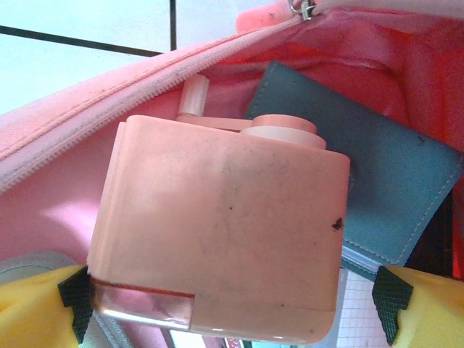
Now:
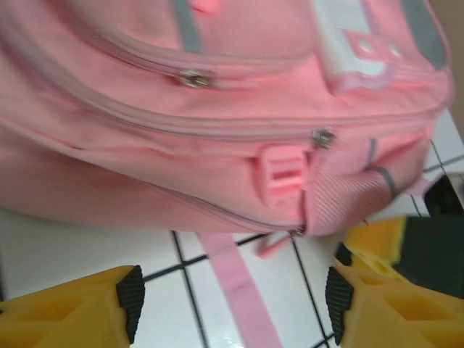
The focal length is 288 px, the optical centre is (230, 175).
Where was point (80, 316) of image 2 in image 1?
on the gripper
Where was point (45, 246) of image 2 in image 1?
out of view
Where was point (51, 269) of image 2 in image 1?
out of view
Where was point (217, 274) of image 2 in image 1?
out of view
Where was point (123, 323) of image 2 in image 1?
on the gripper
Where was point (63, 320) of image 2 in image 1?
on the gripper
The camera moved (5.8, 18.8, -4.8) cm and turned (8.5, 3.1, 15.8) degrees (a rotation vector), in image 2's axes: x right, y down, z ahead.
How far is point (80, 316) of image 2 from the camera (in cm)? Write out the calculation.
Same point in image 1: it moves with the camera, so can't triangulate
Estimated depth: about 6.1 cm
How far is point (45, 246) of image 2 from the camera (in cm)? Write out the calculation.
Same point in image 1: out of view, so can't triangulate
Estimated depth: about 16.5 cm
